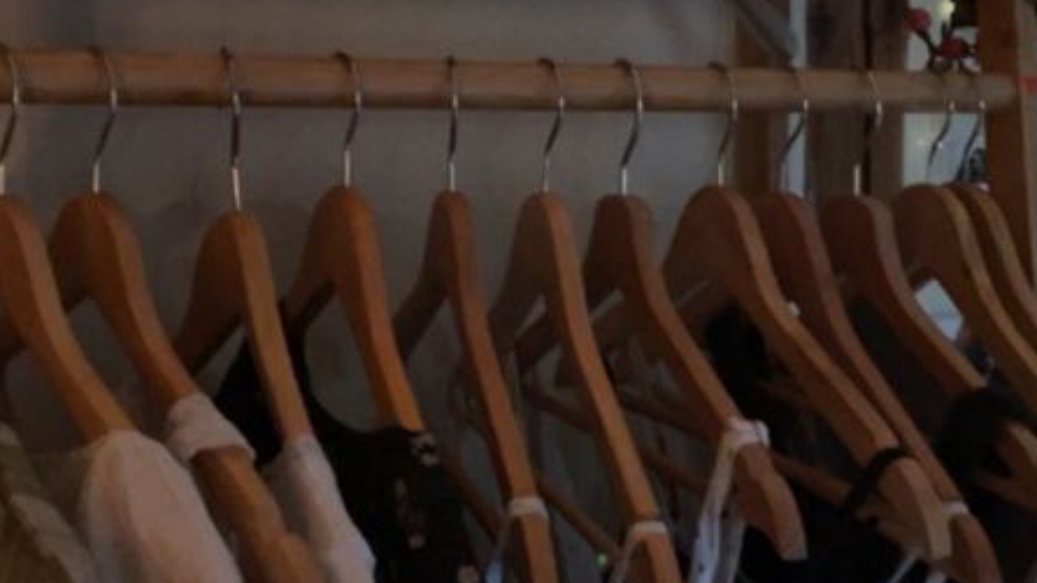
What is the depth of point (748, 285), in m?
1.378
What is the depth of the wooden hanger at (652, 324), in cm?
138.2
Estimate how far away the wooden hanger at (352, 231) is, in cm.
131.0
